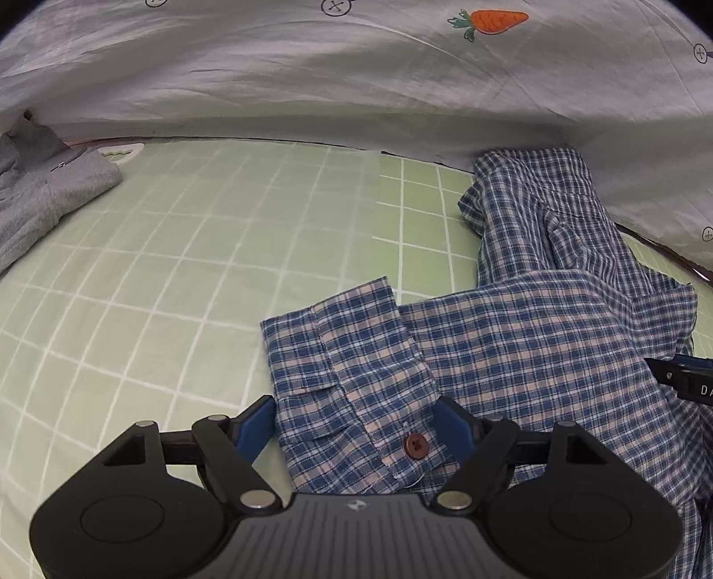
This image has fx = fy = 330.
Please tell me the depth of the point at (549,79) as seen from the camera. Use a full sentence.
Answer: Looking through the camera, the point at (549,79) is about 8.4 in away.
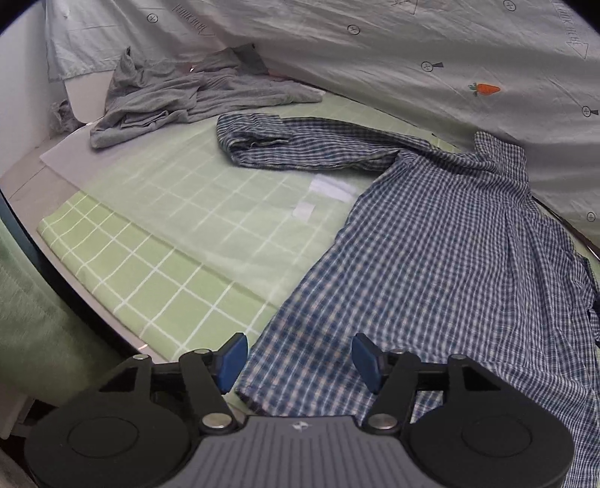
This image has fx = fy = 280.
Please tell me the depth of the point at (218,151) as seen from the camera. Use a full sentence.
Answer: Looking through the camera, the point at (218,151) is about 14.9 in away.
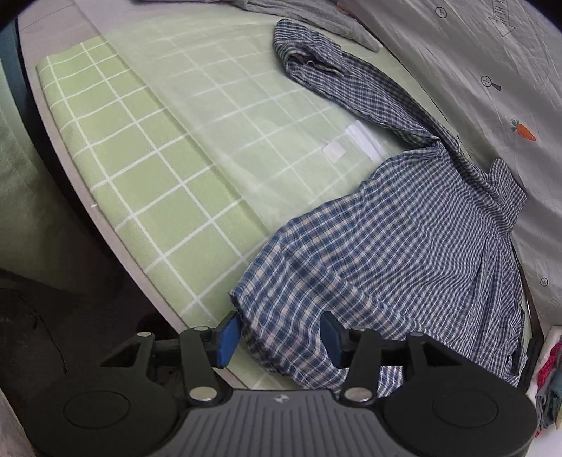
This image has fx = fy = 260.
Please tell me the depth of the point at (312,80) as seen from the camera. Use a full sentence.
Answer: Looking through the camera, the point at (312,80) is about 10.9 in away.
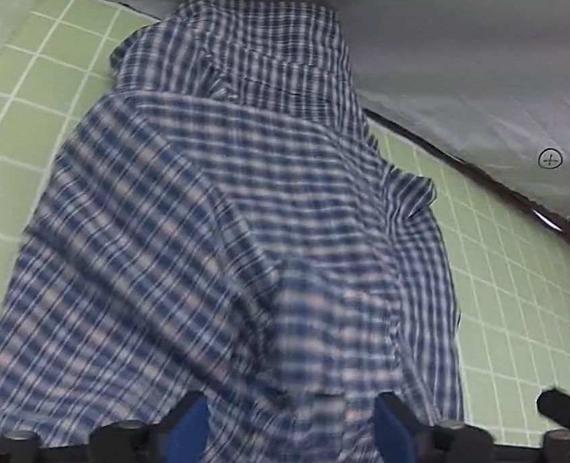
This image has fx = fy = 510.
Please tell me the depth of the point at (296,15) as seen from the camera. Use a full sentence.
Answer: Looking through the camera, the point at (296,15) is about 14.2 in away.
